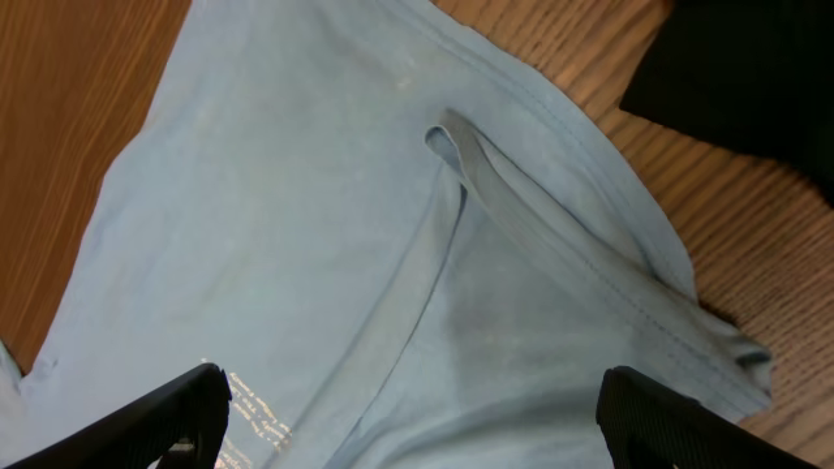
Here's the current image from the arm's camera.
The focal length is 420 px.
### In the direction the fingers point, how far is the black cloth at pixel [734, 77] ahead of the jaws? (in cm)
9.4 cm

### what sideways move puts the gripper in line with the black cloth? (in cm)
right by 11.8 cm

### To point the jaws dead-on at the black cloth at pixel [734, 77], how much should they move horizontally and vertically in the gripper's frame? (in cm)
right by 11.8 cm; up by 5.9 cm

